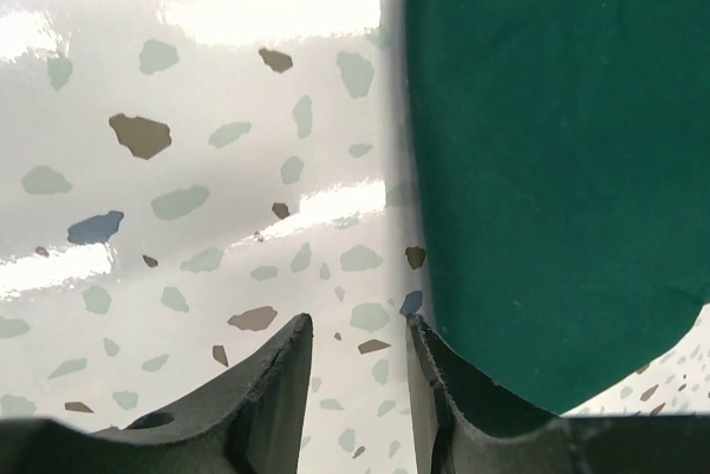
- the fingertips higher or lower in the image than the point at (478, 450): higher
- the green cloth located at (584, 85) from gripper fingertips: 16 centimetres
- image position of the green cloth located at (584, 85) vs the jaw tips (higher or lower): higher
